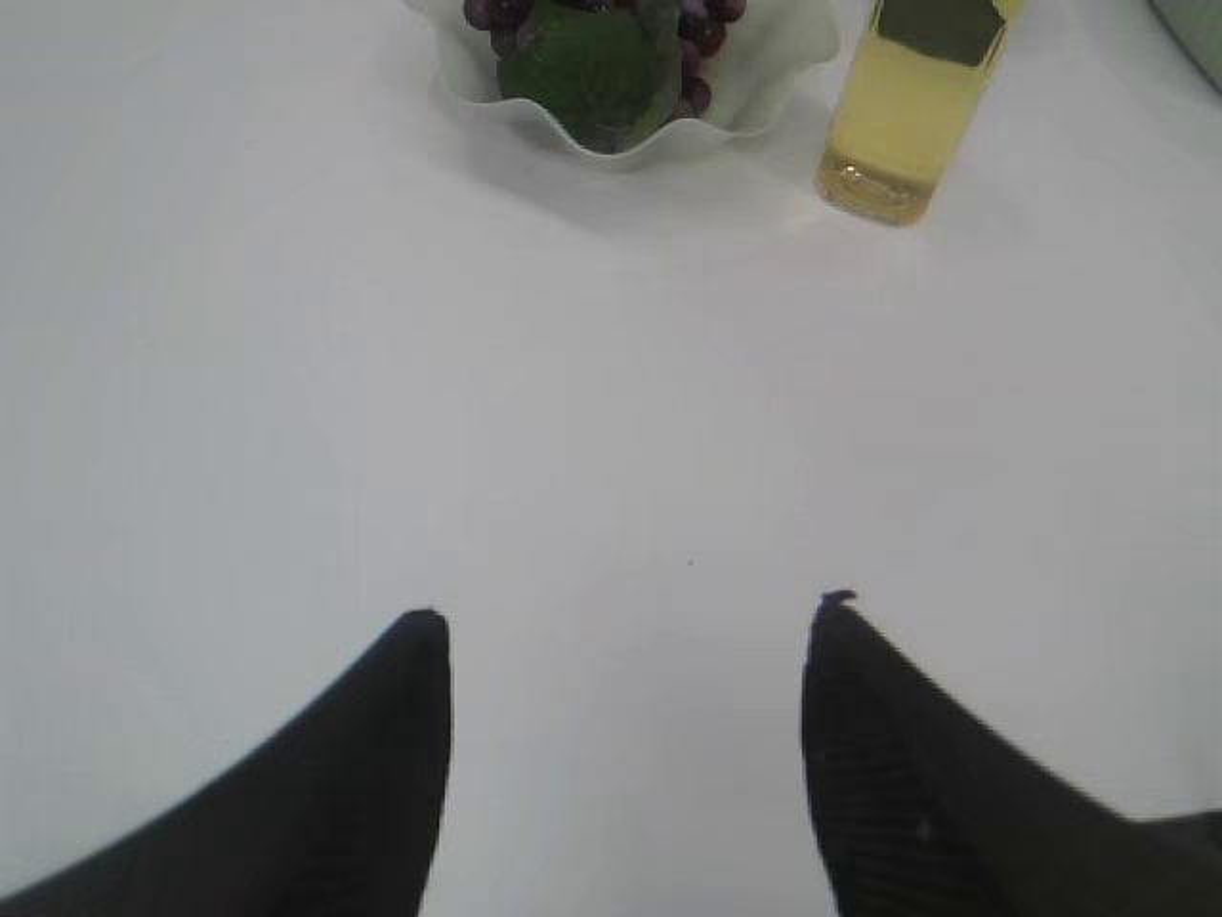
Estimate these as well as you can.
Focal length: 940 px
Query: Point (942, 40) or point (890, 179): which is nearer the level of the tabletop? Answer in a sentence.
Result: Point (890, 179) is lower.
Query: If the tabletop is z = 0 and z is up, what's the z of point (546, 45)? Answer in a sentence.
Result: It's 6.6 cm up.
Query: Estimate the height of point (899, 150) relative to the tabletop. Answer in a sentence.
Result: Its height is 3.6 cm.
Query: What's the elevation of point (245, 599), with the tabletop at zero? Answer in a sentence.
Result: Its height is 0.0 cm.
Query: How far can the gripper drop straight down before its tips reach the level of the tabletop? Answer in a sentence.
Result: The drop is 21.8 cm.
